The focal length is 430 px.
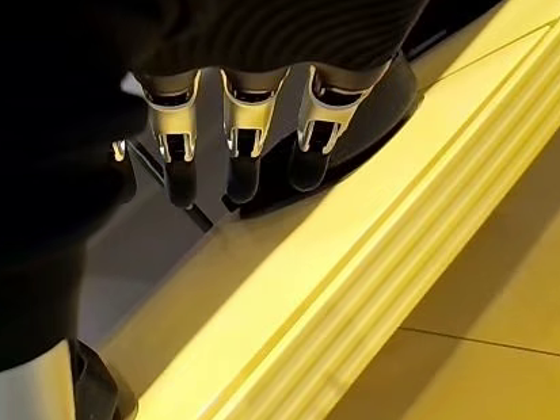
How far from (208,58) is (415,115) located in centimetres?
31.2

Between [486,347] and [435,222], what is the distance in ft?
1.399

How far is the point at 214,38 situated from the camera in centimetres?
8.3

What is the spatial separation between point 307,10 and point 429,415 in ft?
1.973

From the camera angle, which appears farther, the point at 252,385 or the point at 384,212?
the point at 384,212

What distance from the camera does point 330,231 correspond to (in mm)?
293

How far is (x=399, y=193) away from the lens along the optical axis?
0.872 feet

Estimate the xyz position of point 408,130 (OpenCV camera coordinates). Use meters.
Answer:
(0.095, -0.058, 0.352)

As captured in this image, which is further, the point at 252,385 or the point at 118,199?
the point at 252,385

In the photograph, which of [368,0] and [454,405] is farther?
[454,405]

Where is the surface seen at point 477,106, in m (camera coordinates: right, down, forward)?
(0.120, -0.062, 0.298)

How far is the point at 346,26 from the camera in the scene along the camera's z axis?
0.284 ft

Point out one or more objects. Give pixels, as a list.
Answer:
- shelf lip [350,329]

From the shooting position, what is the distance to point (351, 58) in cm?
9.6

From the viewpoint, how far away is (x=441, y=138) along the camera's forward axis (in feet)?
0.956

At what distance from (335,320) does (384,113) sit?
193 mm

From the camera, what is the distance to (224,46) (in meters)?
0.085

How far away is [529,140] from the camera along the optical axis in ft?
0.975
